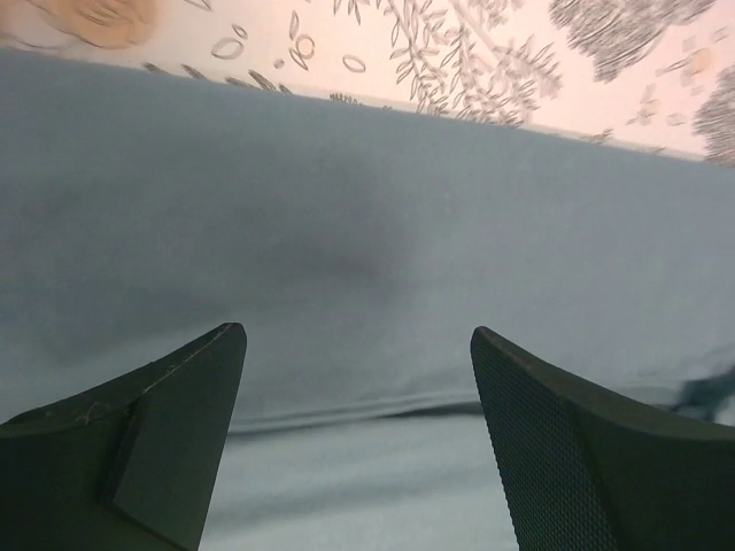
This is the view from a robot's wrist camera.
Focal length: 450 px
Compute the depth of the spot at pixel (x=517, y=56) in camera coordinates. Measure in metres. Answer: 0.155m.
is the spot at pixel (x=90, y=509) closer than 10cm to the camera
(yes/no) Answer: Yes.
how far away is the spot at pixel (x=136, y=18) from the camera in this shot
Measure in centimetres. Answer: 12.0cm.
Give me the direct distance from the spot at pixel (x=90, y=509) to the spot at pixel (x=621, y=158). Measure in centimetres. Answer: 20.9cm.
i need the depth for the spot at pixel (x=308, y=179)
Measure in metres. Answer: 0.150m.
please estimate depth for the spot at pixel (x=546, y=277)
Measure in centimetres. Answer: 19.5cm.
